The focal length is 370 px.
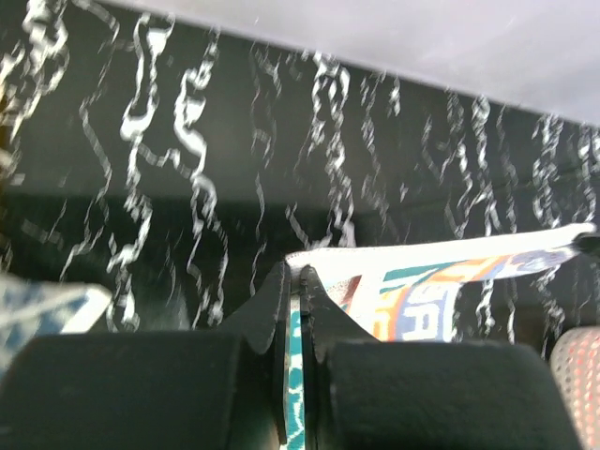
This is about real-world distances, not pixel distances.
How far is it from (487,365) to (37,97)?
0.32 meters

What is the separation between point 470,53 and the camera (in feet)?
1.19

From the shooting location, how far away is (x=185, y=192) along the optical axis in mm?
293

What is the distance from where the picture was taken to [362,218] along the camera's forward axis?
361 mm

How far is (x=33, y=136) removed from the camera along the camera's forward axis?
0.25m

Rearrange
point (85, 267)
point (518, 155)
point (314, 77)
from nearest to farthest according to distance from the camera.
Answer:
point (85, 267) < point (314, 77) < point (518, 155)

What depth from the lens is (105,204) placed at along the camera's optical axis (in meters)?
0.27

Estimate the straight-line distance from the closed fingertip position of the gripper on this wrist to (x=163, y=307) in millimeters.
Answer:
171

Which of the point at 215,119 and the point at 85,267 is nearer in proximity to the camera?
the point at 85,267

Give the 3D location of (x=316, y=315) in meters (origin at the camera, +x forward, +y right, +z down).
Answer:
(0.091, 0.004, 0.022)

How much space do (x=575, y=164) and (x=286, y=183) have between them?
1.498 ft

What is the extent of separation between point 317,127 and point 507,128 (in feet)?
0.92

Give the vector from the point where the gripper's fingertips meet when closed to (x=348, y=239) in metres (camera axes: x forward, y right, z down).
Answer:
(0.203, 0.047, -0.009)

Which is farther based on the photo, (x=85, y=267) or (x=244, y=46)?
(x=244, y=46)

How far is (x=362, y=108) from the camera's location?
1.230ft

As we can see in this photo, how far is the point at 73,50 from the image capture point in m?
0.27

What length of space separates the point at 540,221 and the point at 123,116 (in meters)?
0.50

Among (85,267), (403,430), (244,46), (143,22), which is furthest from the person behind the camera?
(244,46)

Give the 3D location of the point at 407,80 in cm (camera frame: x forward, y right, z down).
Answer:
(40.4, 11.8, -16.5)

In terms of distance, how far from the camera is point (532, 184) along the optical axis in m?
0.48

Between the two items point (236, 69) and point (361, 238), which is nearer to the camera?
point (236, 69)

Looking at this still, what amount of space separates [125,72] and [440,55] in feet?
0.97

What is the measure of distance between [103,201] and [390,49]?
0.29 metres

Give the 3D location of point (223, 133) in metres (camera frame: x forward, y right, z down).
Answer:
(0.312, -0.066, -0.081)

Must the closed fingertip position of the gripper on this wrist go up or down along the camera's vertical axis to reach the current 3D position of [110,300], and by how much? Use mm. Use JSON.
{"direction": "down", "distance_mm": 33}

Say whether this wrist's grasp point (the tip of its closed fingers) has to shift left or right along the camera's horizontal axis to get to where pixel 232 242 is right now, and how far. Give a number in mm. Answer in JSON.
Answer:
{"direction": "left", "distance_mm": 55}

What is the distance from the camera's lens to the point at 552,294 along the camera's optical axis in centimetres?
47.3
